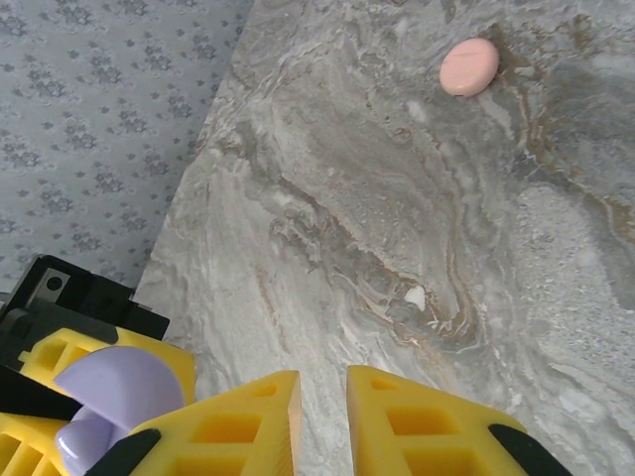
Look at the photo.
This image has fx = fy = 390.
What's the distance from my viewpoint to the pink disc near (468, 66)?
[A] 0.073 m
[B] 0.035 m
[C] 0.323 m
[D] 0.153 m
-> C
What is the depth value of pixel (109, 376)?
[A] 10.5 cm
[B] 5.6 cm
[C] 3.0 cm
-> A
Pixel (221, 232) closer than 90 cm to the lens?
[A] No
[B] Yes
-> B
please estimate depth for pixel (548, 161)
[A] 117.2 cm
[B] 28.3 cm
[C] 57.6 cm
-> B
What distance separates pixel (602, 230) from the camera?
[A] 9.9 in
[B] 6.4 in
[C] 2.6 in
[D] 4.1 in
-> A
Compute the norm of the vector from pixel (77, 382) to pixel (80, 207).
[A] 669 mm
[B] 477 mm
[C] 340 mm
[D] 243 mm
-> A
